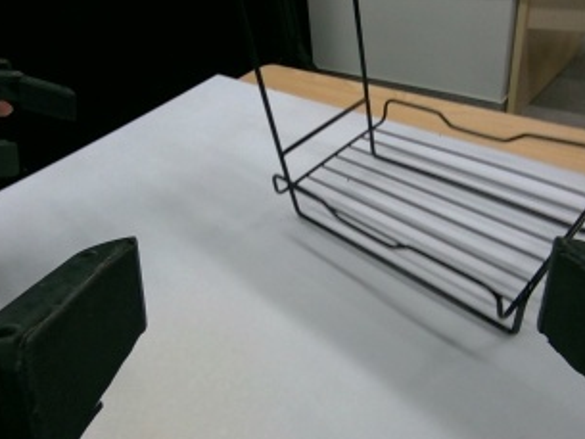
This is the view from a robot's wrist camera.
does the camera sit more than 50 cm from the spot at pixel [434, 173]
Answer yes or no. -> No.
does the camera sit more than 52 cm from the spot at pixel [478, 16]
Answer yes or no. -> Yes.
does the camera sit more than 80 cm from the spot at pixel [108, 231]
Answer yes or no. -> No.
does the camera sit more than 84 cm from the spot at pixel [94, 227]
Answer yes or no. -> No.
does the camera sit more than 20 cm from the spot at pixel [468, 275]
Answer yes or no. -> Yes.
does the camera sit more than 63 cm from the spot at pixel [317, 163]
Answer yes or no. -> No.
